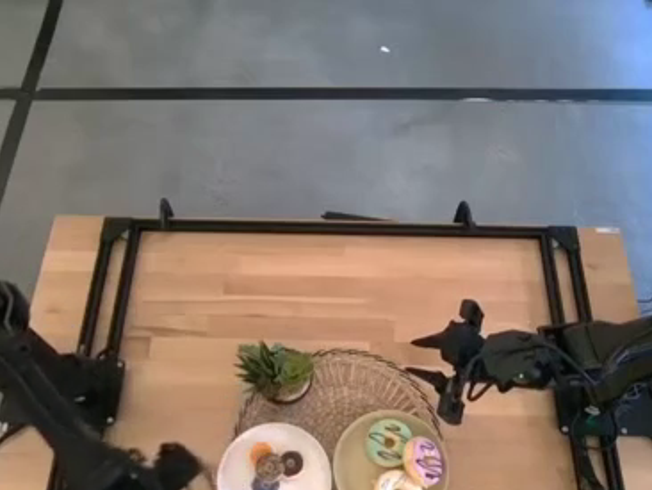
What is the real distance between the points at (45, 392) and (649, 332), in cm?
73.4
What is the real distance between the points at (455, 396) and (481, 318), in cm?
13.7
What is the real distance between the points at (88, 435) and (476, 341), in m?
0.508
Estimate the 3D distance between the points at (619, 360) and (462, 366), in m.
0.193
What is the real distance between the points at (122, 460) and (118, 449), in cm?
1.4
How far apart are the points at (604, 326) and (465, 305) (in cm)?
19.1
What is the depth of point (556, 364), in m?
0.725
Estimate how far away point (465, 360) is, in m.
0.756
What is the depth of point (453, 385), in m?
0.825
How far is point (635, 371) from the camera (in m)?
0.880
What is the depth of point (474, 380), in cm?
81.1
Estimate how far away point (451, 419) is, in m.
0.791
